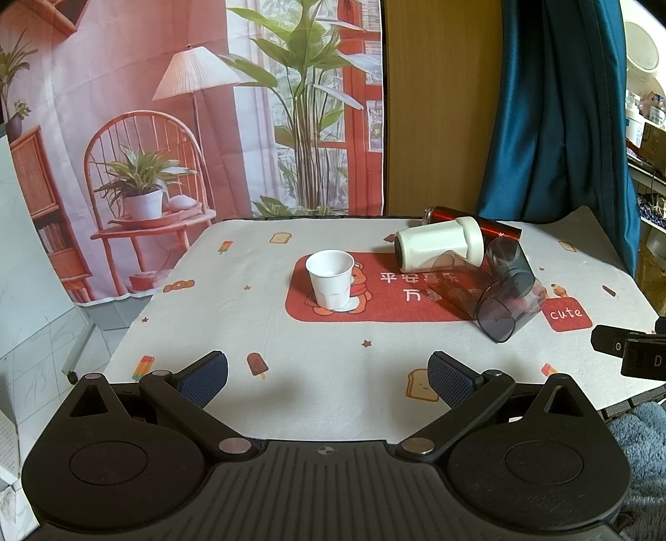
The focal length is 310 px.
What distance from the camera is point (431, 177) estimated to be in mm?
734

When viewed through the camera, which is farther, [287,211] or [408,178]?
[287,211]

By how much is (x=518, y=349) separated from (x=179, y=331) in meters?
0.471

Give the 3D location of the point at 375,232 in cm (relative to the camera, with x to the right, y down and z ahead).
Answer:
(9.6, -9.9, 61.7)

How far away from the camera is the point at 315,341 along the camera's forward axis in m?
0.391

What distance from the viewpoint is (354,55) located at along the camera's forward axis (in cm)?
62.5

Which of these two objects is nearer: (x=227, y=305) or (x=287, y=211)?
(x=227, y=305)

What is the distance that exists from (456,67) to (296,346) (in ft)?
2.178

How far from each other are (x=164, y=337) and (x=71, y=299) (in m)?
0.921

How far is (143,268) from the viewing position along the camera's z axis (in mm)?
905

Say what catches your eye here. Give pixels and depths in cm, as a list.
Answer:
- red metallic cup (497, 229): 50.0 cm
- table (333, 400): 32.1 cm
- small white cup (331, 278): 39.7 cm
- cream cup (439, 244): 45.2 cm

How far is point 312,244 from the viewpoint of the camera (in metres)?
0.588

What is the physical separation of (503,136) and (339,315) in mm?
505

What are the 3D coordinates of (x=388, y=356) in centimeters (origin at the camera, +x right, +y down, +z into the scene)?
(7.4, 9.2, 36.4)

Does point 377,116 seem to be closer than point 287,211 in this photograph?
Yes

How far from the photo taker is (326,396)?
325 millimetres

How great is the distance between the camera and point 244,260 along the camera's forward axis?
1.820 feet

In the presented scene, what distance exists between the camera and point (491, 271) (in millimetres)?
456
